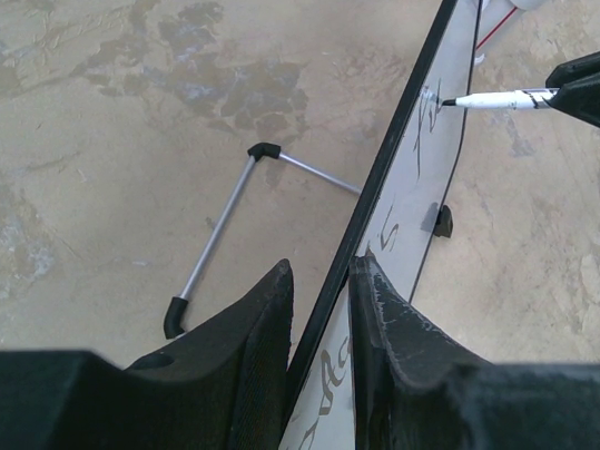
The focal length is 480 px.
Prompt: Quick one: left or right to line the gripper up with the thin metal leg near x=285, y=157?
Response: left

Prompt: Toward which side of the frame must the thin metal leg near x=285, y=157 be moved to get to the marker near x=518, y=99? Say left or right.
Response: right

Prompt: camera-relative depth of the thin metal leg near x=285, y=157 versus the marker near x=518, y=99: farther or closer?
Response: farther

